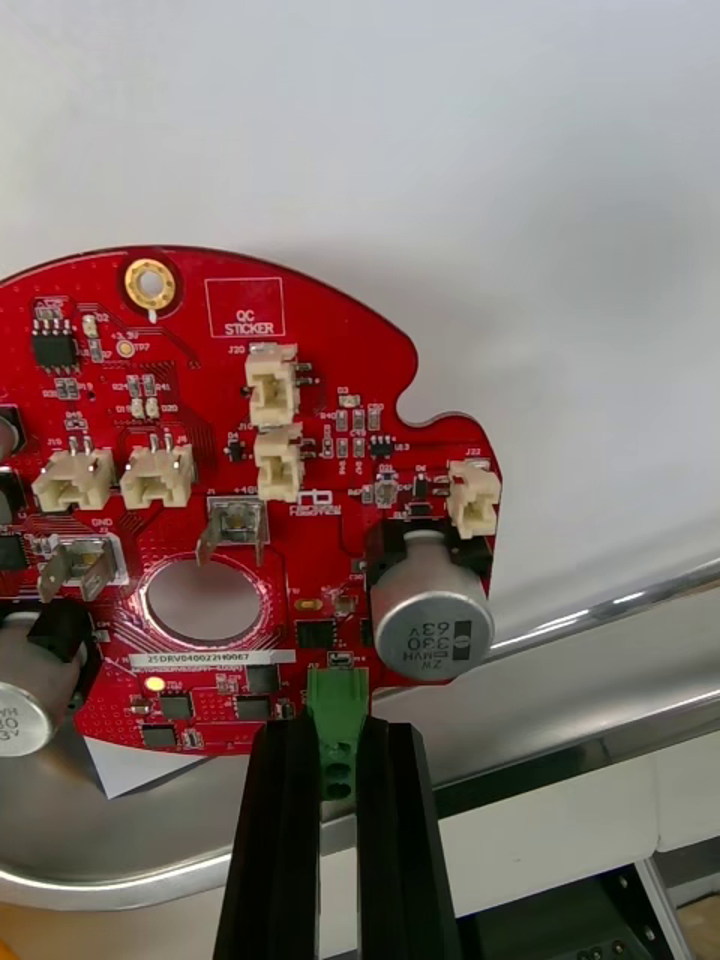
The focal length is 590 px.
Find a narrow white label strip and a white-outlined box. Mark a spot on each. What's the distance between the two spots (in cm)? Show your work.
Narrow white label strip: pixel (210, 659), depth ≈ 11.2 cm
White-outlined box: pixel (246, 308), depth ≈ 8.6 cm
Gap across the image ≈ 6.1 cm
Depth gap = 11.2 - 8.6 = 2.6 cm
Distance = √(gap across the image² + depth gap²) = √(6.1² + 2.6²) = 6.6 cm
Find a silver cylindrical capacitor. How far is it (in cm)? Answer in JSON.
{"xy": [434, 617], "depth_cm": 9.0}
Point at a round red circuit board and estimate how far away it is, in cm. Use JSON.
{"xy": [225, 495], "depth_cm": 9.8}
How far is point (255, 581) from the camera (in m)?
0.106
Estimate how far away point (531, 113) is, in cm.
9.6
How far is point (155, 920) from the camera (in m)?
0.169
